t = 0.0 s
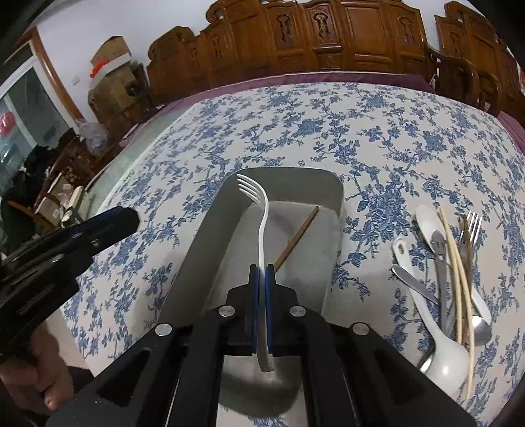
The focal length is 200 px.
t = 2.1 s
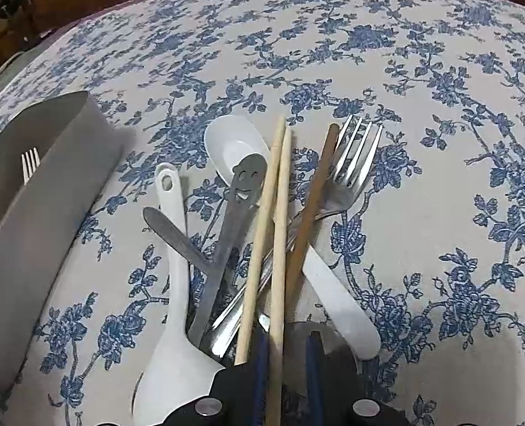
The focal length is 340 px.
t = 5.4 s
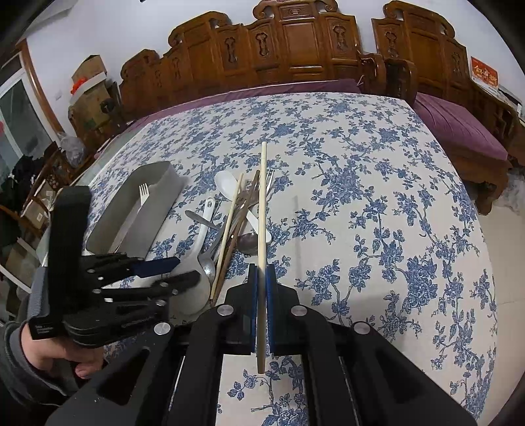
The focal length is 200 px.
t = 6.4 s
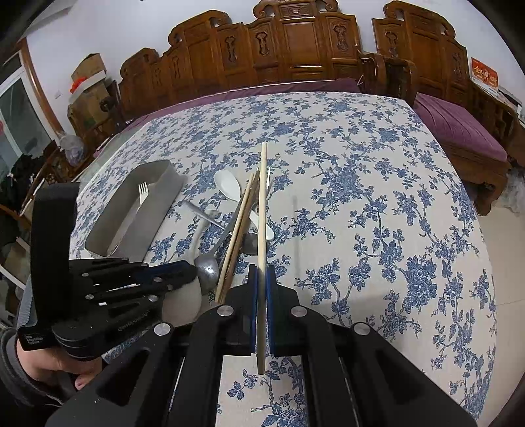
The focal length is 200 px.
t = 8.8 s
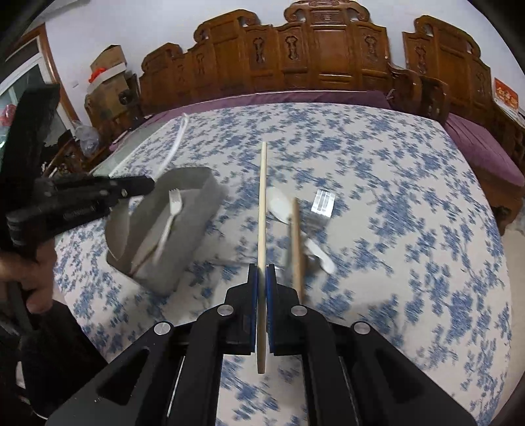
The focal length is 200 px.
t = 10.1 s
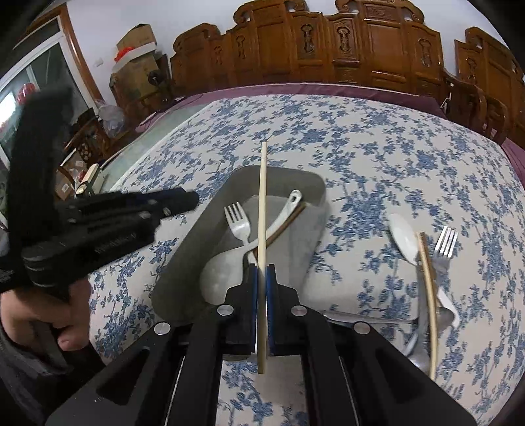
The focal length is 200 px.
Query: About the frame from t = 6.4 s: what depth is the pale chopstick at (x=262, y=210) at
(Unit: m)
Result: 0.146
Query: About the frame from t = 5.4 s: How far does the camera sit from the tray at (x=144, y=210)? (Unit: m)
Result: 0.273
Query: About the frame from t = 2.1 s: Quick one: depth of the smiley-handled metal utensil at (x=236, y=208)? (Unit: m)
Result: 0.178
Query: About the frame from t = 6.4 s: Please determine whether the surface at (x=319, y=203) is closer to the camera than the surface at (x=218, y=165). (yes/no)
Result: Yes
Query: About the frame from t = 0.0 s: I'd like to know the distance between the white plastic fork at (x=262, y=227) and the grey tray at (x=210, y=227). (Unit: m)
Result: 0.074
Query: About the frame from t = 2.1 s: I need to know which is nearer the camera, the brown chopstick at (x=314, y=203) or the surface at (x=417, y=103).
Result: brown chopstick at (x=314, y=203)
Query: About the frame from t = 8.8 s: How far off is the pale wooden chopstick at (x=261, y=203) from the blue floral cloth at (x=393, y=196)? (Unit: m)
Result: 0.238
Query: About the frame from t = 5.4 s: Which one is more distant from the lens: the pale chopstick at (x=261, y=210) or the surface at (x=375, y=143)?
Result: surface at (x=375, y=143)
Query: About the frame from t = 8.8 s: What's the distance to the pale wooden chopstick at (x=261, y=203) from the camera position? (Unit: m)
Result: 0.151
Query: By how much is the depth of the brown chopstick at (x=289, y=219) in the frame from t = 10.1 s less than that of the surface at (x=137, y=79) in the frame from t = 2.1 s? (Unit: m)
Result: 0.067
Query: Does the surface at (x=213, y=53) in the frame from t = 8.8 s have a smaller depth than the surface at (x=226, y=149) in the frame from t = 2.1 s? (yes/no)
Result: No
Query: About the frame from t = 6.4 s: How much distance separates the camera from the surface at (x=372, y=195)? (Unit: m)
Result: 0.251
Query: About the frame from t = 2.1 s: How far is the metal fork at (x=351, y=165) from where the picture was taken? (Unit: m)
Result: 0.184
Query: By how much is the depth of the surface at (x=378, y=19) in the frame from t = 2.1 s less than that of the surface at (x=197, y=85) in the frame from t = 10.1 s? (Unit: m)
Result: 1.066
